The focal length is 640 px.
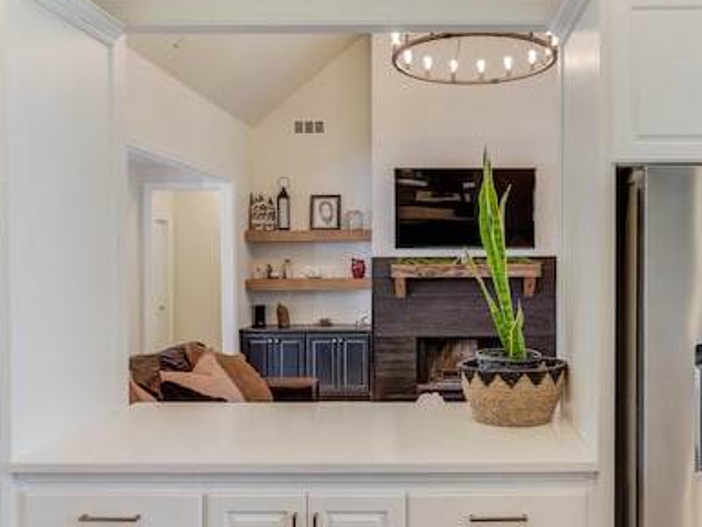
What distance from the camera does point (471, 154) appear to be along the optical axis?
19.5 feet

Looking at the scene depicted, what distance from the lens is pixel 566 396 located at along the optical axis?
83.5 inches

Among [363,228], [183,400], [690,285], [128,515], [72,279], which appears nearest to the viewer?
[690,285]

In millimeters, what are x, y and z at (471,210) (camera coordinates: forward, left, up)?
(5818, -1117, 489)

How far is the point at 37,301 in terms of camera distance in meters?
2.03

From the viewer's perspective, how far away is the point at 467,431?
6.62ft

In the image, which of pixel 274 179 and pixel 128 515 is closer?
pixel 128 515

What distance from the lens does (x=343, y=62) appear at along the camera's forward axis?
701 cm

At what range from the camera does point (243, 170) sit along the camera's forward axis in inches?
273

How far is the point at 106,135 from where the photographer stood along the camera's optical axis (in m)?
2.45

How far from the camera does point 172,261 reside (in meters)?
7.57

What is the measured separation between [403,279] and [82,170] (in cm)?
392

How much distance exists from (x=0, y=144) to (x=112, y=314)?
0.78 metres

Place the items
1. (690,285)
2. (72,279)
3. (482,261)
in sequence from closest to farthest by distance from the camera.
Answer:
(690,285) < (72,279) < (482,261)

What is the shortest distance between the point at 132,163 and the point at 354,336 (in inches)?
102

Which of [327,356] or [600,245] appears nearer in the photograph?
[600,245]

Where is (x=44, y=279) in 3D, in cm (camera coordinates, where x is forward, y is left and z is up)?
(207, 90, -5)

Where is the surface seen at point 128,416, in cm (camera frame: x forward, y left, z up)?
(241, 78, -55)

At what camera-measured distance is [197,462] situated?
1802 millimetres

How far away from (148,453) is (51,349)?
475 mm

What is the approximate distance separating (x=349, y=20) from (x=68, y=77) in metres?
0.94

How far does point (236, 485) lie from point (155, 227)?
5655 mm

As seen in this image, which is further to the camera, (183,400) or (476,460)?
(183,400)
